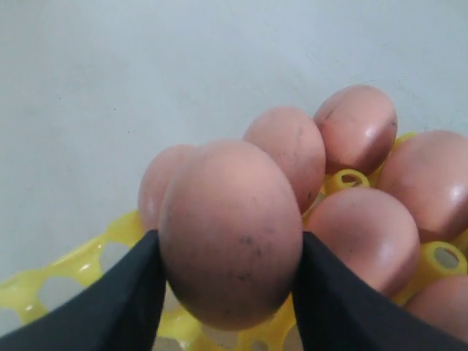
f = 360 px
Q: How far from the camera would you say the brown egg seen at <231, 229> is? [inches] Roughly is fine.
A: 4in
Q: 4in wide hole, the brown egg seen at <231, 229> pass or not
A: Yes
